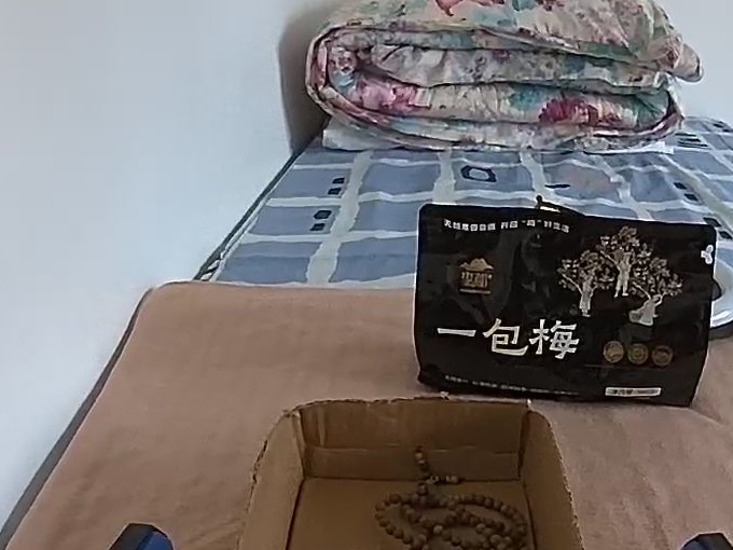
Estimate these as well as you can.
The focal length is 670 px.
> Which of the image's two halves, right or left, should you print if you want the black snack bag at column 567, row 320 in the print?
right
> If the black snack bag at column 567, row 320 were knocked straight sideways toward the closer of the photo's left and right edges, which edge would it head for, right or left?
right
